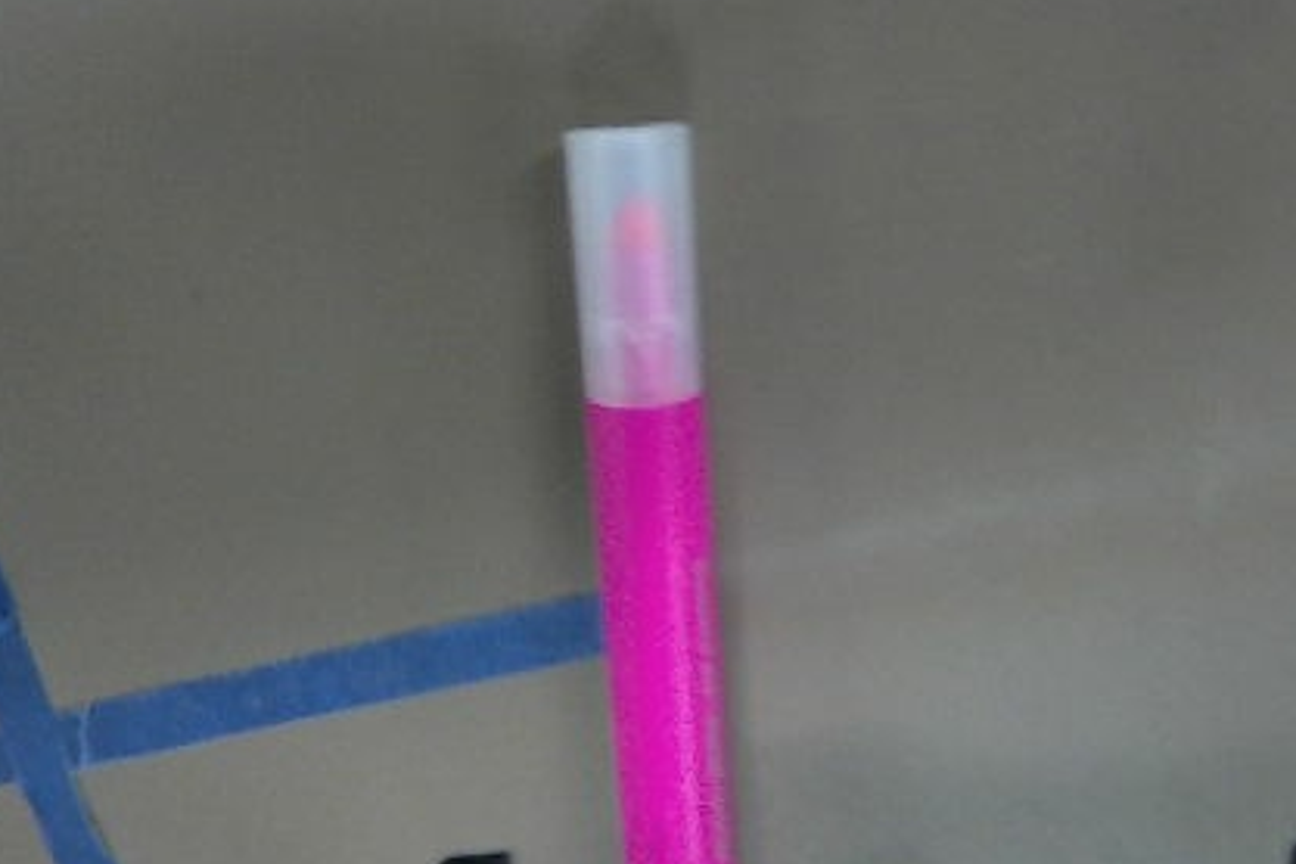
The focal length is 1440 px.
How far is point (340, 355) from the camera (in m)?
0.221
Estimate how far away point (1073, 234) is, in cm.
20.9
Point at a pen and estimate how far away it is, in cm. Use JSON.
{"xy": [654, 657], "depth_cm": 22.2}
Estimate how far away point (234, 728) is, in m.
0.239
